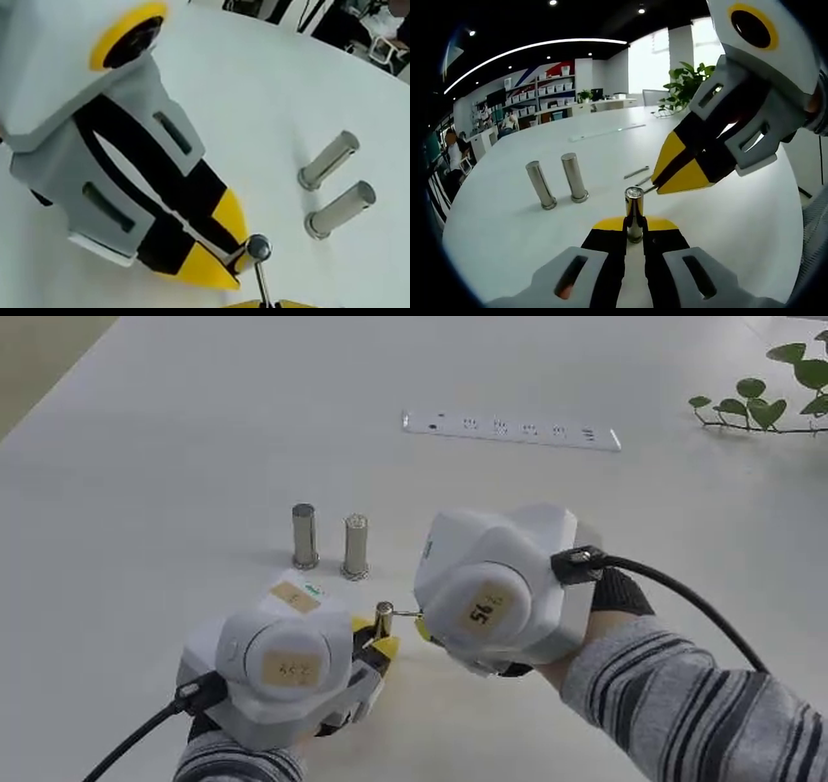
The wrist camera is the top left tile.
Now determine: point [332, 75] or point [58, 245], which is farther from the camera?
a. point [332, 75]
b. point [58, 245]
a. point [332, 75]
Depth to point [269, 166], please.
a. 5 in
b. 9 in
b. 9 in
how far away is point [132, 255] from the camera in this shot
a. 4 in
b. 2 in
c. 3 in
d. 6 in
a. 4 in
